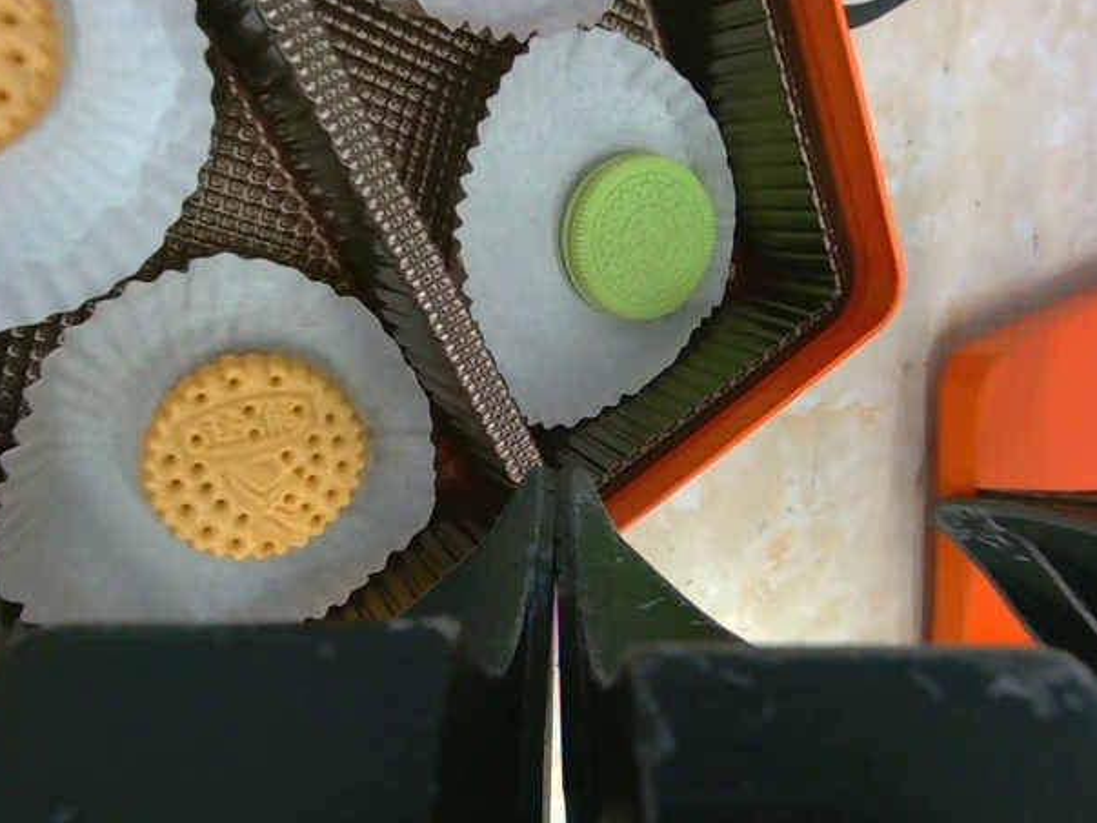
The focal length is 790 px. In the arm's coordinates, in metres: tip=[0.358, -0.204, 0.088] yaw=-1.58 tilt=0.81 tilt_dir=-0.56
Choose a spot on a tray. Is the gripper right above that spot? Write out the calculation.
Tray: at (304, 213)
Spot straight below the gripper: (490, 450)
Offset right in the picture ≈ -0.031 m
Offset up in the picture ≈ 0.052 m
Picture right, in the arm's axes = (cos(yaw), sin(yaw)) = (cos(-1.58), sin(-1.58)) = (-0.009, -1.000)
Picture up, in the arm's axes = (-sin(yaw), cos(yaw)) = (1.000, -0.009)
Move = offset right * picture right + offset up * picture up = -0.031 * (-0.009, -1.000) + 0.052 * (1.000, -0.009) = (0.052, 0.031) m
New position = tip + move = (0.358, -0.204) + (0.052, 0.031) = (0.410, -0.173) m
Length of the move = sqrt(0.052^2 + 0.031^2) = 0.061 m
Lined up (within 0.02 m)? 0.061 >= 0.02, so no
